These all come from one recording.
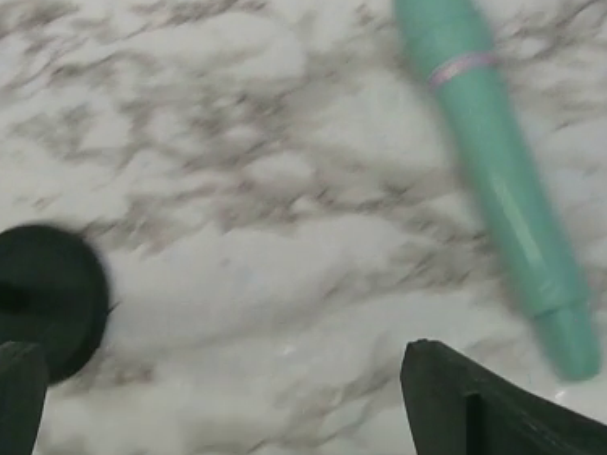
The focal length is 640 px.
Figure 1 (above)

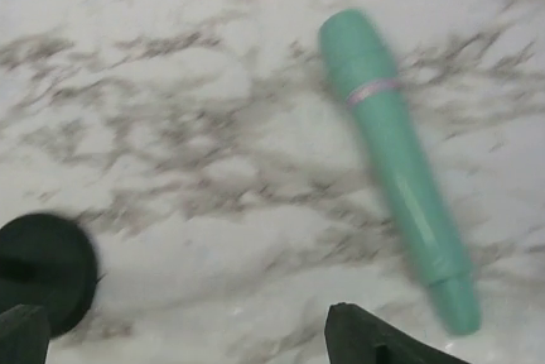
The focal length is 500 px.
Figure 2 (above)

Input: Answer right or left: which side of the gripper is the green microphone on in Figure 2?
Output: right
